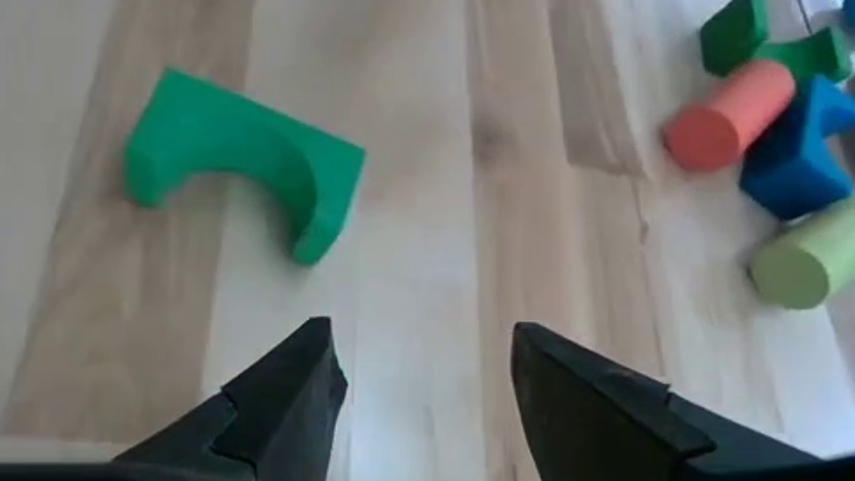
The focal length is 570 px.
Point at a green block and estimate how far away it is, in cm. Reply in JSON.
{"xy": [207, 129], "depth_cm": 16.3}
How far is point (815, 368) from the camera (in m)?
0.24
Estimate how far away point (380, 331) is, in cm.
18.1
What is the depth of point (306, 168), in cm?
16.2
